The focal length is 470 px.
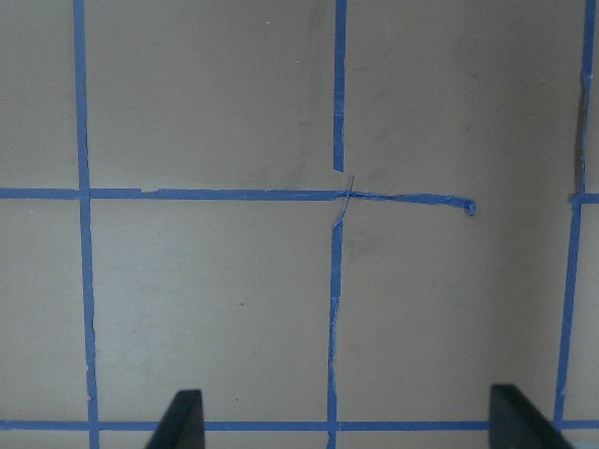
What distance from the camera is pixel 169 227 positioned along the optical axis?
18.08 inches

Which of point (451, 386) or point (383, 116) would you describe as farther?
point (451, 386)

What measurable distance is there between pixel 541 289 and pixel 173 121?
1.307 ft

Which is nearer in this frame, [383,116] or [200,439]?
[200,439]

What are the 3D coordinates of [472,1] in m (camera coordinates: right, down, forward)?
(0.162, -0.208, 0.437)

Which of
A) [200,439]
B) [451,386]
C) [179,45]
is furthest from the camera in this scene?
[451,386]

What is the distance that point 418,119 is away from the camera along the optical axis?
449 mm

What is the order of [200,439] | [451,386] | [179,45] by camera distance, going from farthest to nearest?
1. [451,386]
2. [179,45]
3. [200,439]

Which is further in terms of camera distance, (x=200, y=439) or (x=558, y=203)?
(x=558, y=203)

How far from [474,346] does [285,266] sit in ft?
0.688

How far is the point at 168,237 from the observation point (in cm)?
46.0

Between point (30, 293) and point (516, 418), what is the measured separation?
469 mm

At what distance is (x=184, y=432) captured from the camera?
0.124 metres

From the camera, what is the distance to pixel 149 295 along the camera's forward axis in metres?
0.467

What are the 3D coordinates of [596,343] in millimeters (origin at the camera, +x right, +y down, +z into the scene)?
(305, 122, 475)

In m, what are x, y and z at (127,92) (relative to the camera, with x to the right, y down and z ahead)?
(-0.161, -0.124, 0.445)

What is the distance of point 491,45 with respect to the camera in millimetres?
442

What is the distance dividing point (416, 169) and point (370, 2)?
16.1 cm

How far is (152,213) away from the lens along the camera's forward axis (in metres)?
0.458

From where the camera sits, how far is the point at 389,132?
45.0 cm

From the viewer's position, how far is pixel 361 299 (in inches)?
18.45

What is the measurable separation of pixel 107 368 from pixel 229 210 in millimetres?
202

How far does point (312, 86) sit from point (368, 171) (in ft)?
0.316
